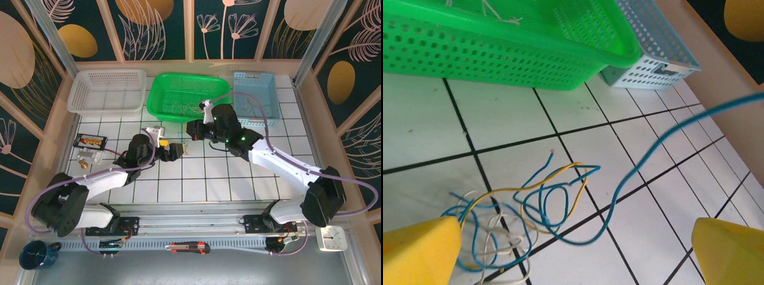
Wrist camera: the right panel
nearest pick (the green basket seen at column 502, row 53, the surface at column 693, row 130):
The green basket seen at column 502, row 53.
estimated depth of the pale blue basket seen at column 651, row 71:
0.393 meters.
the tiled table seen at column 418, row 118 depth:
0.200 meters.
closer: the surface at column 760, row 215 or the surface at column 602, row 82:
The surface at column 602, row 82.
the surface at column 707, row 23 depth value:
0.627 meters.
real distance the pale blue basket seen at column 651, row 71 to the green basket seen at column 502, row 53:
0.273 meters.
depth to the surface at column 564, row 129:
0.288 meters.
